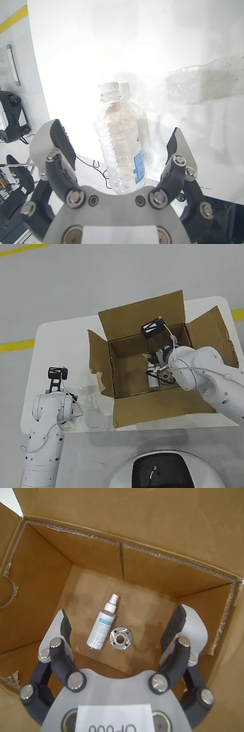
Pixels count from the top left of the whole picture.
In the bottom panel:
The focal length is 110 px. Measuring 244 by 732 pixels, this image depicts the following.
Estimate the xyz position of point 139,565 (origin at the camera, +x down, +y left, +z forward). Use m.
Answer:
(-0.070, -0.027, 0.173)

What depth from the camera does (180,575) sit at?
0.520 feet

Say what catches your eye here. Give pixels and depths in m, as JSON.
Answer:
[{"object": "round metal flange", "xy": [121, 638], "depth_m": 0.270}, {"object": "white spray bottle", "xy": [103, 626], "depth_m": 0.245}]

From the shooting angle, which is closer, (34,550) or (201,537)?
(201,537)

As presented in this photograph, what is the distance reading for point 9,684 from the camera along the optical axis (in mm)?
138

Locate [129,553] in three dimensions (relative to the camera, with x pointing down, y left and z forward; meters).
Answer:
(-0.077, -0.009, 0.148)

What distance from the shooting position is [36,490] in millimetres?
93

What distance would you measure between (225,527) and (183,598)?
17.1 centimetres

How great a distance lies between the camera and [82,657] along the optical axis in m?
0.281

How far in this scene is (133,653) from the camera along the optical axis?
0.922 ft

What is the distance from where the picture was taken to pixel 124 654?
282 millimetres

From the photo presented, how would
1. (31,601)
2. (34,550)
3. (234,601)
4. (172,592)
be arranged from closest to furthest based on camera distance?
(234,601)
(34,550)
(31,601)
(172,592)

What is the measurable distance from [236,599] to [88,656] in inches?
12.05

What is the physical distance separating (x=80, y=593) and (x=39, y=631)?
0.433ft

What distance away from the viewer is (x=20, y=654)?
0.646 ft

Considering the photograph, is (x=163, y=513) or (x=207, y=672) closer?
(x=163, y=513)

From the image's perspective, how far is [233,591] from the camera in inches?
4.96

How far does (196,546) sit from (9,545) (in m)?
0.233
